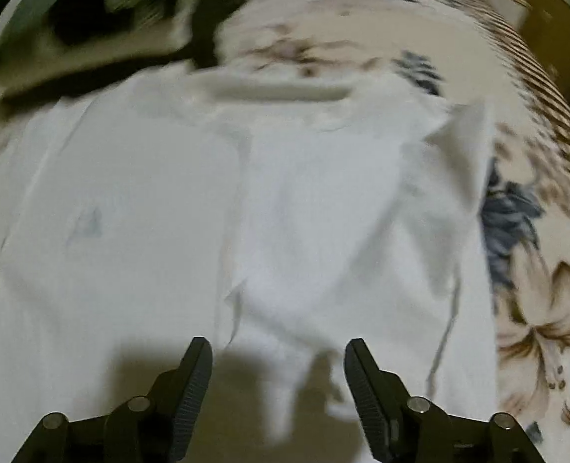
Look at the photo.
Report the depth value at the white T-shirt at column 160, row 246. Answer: 18.9 centimetres.
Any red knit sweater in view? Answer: No.
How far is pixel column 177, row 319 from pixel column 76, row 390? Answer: 8.8 centimetres.
